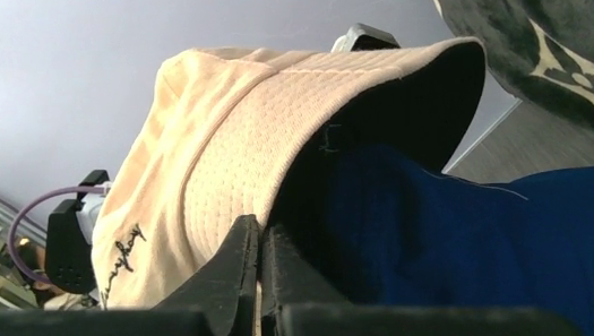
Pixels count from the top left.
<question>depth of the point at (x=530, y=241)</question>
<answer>18.5 cm</answer>
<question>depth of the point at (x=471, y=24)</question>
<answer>52.4 cm</answer>
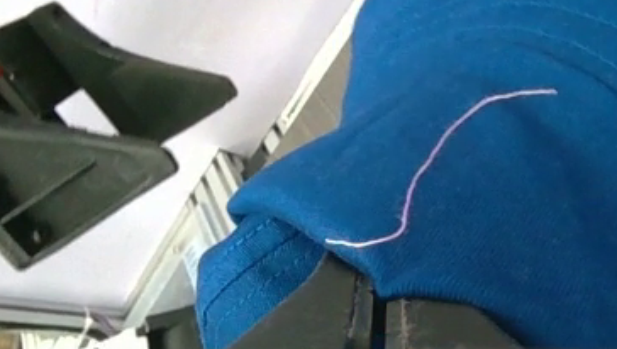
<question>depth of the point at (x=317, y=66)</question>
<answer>88.0 cm</answer>
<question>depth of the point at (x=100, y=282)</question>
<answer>99.9 cm</answer>
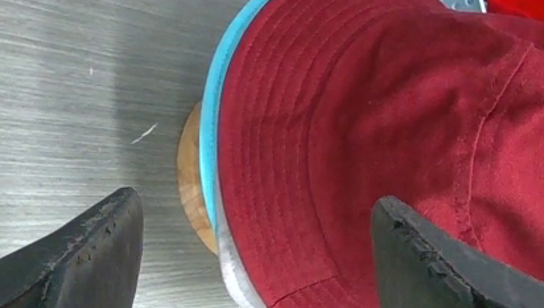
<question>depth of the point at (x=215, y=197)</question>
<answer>30.7 cm</answer>
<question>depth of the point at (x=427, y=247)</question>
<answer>10.4 cm</answer>
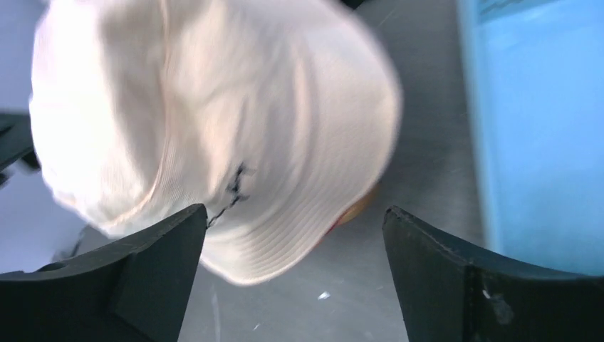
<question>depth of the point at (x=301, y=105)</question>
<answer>17.7 cm</answer>
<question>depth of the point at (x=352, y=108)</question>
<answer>19.2 cm</answer>
